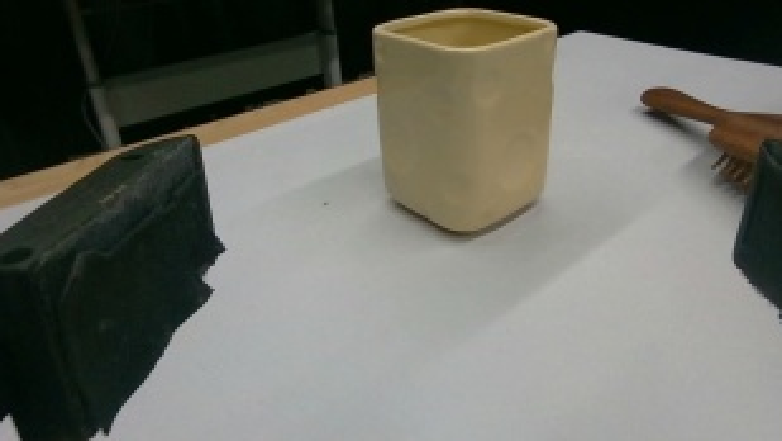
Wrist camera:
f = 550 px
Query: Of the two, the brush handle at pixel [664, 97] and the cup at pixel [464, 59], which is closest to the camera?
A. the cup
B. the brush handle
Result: A
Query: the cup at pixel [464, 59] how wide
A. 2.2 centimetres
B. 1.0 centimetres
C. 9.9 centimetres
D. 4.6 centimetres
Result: C
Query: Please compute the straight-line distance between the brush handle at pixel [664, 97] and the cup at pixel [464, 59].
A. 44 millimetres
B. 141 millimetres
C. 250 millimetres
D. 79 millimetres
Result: C
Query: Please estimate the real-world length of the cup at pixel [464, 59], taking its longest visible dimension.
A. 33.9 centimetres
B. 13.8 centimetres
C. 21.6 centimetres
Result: B
